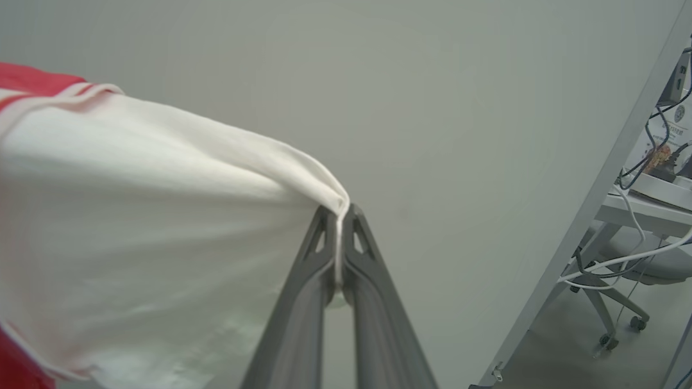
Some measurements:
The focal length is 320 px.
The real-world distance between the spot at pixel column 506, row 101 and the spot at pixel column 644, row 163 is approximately 0.415 m.
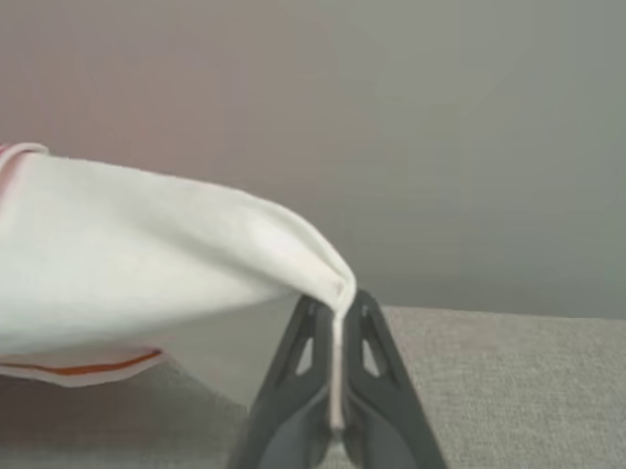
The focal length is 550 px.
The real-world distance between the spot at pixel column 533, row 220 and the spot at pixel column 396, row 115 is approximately 0.156 m.
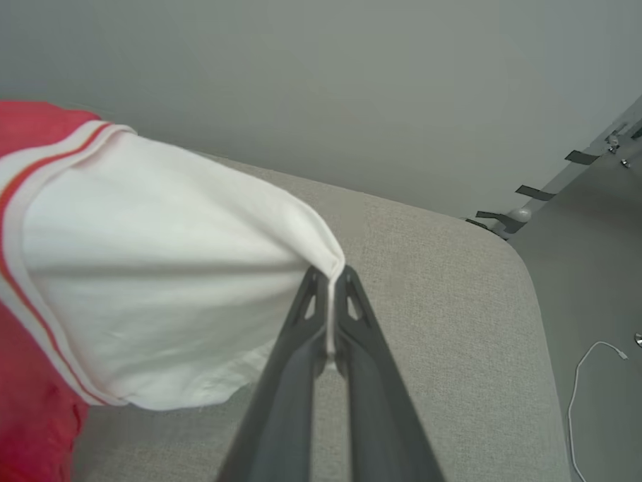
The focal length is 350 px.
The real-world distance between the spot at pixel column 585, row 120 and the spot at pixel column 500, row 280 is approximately 0.285 m.
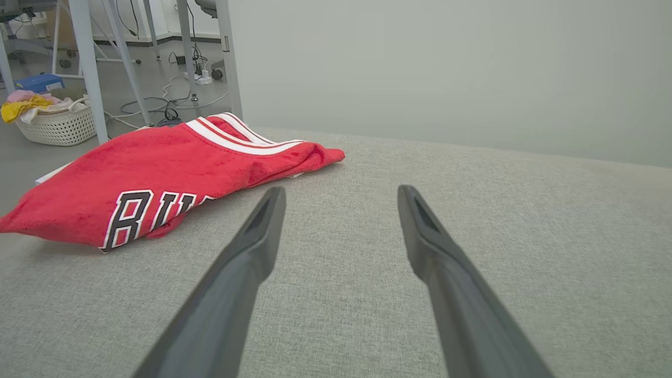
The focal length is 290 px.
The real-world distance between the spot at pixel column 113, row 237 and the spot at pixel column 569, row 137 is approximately 0.855 m.
